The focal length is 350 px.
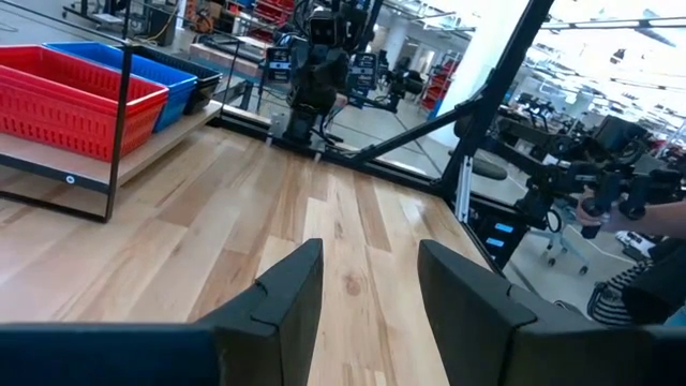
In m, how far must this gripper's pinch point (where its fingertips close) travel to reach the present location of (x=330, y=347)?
0.24

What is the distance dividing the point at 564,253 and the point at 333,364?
13.642 feet

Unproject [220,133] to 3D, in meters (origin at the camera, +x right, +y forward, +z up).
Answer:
(-0.252, 0.697, 0.126)

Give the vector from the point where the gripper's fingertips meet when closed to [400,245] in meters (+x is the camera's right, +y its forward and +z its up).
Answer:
(0.075, 0.431, -0.057)

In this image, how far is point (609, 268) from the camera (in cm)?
356.4

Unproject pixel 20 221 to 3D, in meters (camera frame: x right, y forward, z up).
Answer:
(-0.302, 0.320, -0.023)

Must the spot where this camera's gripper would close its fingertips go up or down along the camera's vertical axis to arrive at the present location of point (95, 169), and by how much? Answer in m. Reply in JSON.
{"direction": "up", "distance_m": 0.046}

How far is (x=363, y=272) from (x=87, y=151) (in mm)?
336

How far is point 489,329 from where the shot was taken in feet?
0.22

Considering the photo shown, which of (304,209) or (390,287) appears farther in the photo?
(304,209)

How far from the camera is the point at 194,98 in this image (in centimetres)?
56.3

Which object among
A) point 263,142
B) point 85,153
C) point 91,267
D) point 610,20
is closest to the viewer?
point 91,267

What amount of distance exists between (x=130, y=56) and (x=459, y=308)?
0.34m

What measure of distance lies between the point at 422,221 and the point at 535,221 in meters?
0.40

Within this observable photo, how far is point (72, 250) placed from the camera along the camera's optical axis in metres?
0.31

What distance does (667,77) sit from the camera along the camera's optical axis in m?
3.09

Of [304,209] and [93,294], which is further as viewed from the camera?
[304,209]

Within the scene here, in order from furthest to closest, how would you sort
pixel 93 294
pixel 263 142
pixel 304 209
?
pixel 263 142, pixel 304 209, pixel 93 294

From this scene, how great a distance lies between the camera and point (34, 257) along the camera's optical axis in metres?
0.29

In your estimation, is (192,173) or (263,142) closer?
(192,173)

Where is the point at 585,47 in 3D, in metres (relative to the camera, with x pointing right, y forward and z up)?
(2.359, 3.368, 1.457)

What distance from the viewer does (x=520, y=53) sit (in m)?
0.69

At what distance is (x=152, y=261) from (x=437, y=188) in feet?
2.08

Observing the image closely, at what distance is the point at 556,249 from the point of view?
12.265ft

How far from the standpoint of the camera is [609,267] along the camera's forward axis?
358.3 cm

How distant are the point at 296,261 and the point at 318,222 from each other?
0.43 metres

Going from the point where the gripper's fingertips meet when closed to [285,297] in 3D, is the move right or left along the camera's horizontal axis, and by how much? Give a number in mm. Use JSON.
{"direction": "left", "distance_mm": 22}
